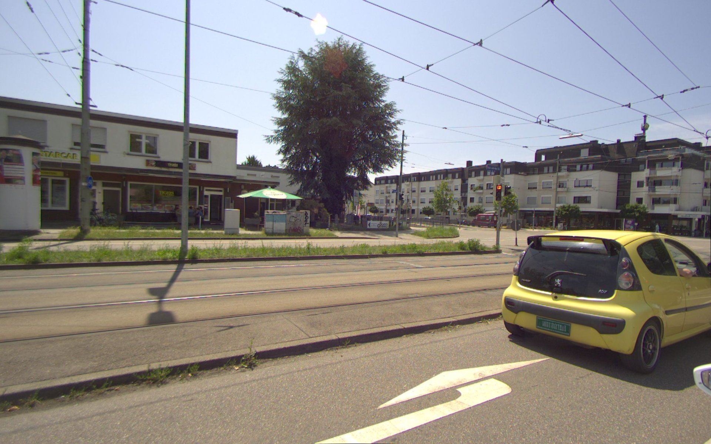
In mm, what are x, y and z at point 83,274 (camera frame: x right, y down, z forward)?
(-5635, 987, 7489)

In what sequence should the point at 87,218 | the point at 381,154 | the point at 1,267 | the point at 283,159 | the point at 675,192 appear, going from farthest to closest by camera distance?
the point at 675,192 > the point at 283,159 > the point at 381,154 > the point at 87,218 > the point at 1,267

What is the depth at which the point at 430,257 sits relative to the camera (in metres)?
13.0

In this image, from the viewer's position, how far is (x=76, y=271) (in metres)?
7.88

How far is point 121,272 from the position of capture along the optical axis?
7.90 m

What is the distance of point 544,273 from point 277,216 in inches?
778

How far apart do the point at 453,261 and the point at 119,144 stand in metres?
22.4

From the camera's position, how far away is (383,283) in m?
7.80

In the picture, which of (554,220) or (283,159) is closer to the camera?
(283,159)

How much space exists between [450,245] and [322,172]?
2503 cm

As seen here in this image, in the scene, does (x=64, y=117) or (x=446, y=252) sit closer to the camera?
(x=446, y=252)

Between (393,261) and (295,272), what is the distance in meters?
3.76

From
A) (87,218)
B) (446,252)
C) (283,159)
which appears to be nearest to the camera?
(446,252)

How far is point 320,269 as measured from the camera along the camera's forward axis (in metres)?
9.26

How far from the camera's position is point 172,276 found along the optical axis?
25.1ft

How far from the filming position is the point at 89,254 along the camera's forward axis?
8.91m

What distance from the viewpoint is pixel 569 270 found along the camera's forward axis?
4.21 m

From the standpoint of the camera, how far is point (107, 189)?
1002 inches

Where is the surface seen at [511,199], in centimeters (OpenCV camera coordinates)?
(2599, -400, 6168)

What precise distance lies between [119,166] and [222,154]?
6413 millimetres

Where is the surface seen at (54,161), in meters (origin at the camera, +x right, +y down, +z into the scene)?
(-18.09, -3.63, 21.76)

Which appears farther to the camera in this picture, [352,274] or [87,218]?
[87,218]

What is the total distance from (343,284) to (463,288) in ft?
8.22
